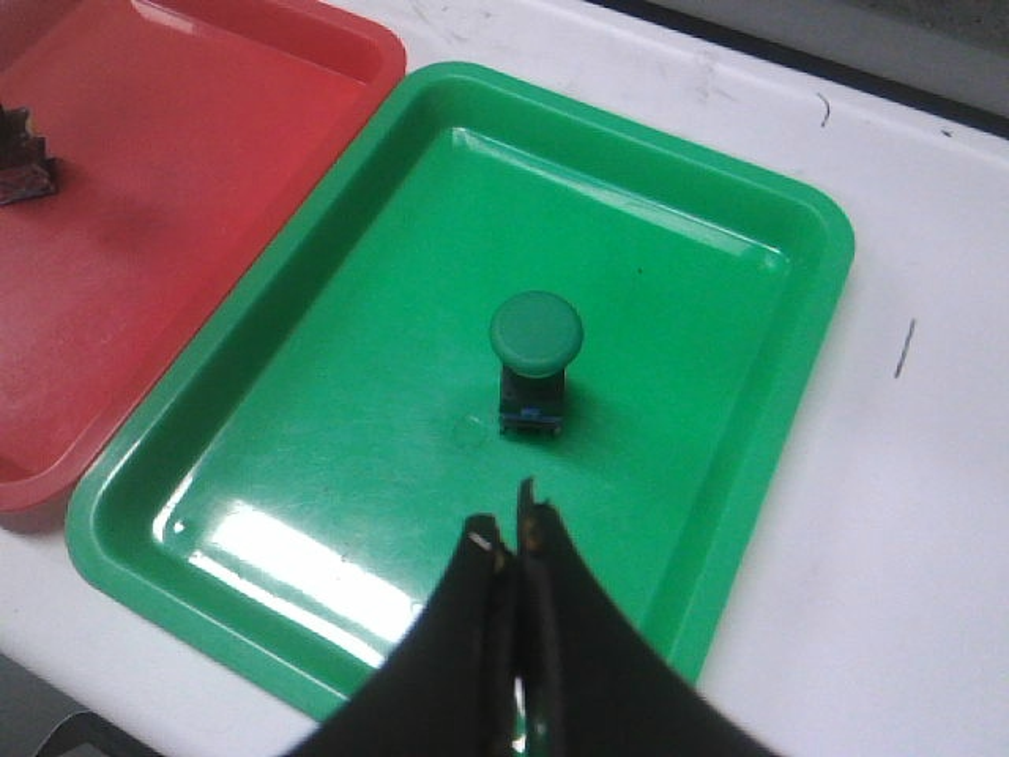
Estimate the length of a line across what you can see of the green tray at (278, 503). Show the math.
Real size ≈ 31.7 cm
Edges: (344, 696), (565, 100)
Size in pixels = √((565 − 344)² + (696 − 100)²) = 636 px
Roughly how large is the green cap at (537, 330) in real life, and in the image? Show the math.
Real size ≈ 3.7 cm
Edges: (504, 364), (567, 302)
Size in pixels = √((567 − 504)² + (364 − 302)²) = 88 px
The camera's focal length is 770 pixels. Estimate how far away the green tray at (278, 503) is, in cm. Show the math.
Distance = focal length × real size ÷ size in pixels = 770 × 31.7 ÷ 636 = 38.4 cm
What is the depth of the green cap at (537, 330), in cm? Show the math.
Distance = focal length × real size ÷ size in pixels = 770 × 3.7 ÷ 88 = 32.4 cm
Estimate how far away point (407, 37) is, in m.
0.502
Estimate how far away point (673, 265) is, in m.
0.417
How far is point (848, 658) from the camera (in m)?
0.325
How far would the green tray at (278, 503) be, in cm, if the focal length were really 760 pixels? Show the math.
Distance = focal length × real size ÷ size in pixels = 760 × 31.7 ÷ 636 = 37.9 cm
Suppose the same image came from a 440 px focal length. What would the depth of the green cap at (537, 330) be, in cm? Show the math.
Distance = focal length × real size ÷ size in pixels = 440 × 3.7 ÷ 88 = 18.5 cm
